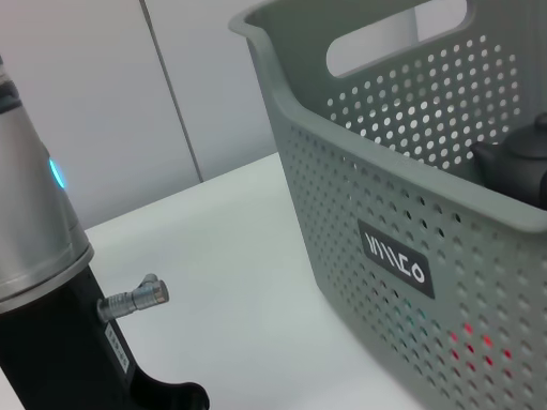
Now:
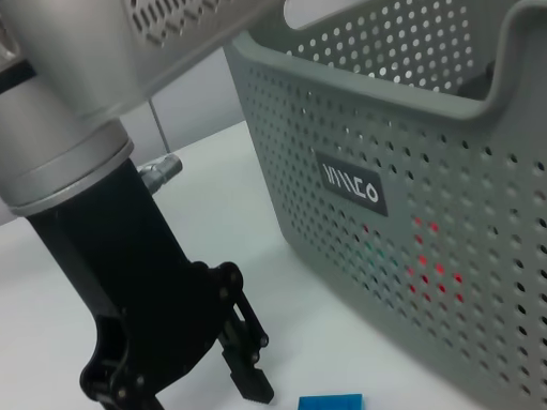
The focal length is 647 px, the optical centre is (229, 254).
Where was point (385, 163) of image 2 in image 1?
[434, 247]
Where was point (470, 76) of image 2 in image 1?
[517, 126]
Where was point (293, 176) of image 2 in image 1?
[332, 234]
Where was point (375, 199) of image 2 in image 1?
[421, 280]
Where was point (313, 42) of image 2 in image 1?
[355, 90]
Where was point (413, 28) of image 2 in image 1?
[459, 76]
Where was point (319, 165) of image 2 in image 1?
[361, 232]
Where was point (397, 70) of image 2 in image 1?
[441, 117]
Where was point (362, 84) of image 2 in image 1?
[413, 169]
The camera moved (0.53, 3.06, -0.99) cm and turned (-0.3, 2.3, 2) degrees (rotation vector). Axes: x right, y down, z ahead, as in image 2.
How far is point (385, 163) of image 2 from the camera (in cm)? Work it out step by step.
Match in image 1: (434, 247)
Lens distortion: small
Corrected for the turn = (434, 247) rotated by (0.3, -2.3, -2) degrees = (405, 237)
Parallax in y = 237 - 163 = 74 px
Pixels from centre = 237 - 254 = -17 px
Depth = (focal length * move down - pixels from centre * move ahead) / parallax = (647 * 3.06 - (-17) * (-0.99)) / 74 = (1979.82 - 16.83) / 74 = 1962.99 / 74 = 26.5 cm
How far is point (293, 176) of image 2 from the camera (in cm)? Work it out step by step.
Match in image 1: (332, 234)
Lens distortion: small
Corrected for the turn = (332, 234) rotated by (0.3, -2.3, -2) degrees = (305, 228)
Parallax in y = 228 - 176 = 52 px
Pixels from centre = 228 - 254 = -26 px
Depth = (focal length * move down - pixels from centre * move ahead) / parallax = (647 * 3.06 - (-26) * (-0.99)) / 52 = (1979.82 - 25.74) / 52 = 1954.08 / 52 = 37.6 cm
